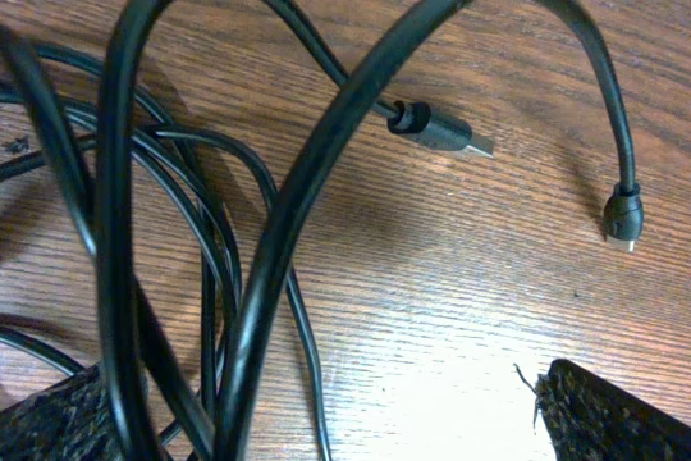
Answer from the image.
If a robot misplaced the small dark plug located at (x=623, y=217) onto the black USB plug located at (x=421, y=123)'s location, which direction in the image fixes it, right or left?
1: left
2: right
2: right

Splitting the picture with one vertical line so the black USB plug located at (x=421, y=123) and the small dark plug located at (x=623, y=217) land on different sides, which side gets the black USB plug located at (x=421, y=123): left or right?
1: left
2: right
1: left

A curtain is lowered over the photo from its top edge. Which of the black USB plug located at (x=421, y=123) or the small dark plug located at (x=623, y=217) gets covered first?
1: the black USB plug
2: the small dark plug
1: the black USB plug

